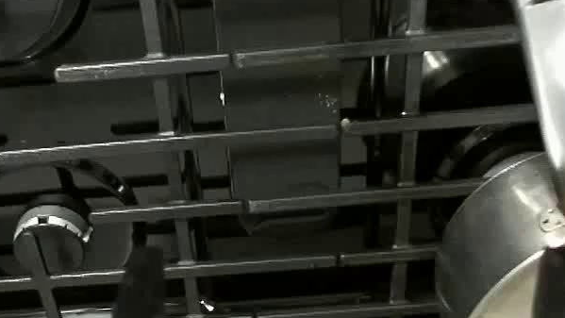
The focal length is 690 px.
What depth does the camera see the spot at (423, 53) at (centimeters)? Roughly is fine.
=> About 41 centimeters
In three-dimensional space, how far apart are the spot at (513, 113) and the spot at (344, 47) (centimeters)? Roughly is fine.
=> About 11 centimeters
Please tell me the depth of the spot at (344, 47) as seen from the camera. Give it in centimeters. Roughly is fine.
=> About 41 centimeters
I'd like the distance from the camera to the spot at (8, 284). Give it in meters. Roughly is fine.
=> About 0.49 meters
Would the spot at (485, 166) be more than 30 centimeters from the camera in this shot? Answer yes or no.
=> Yes
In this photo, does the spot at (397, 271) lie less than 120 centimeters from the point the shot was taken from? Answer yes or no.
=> Yes
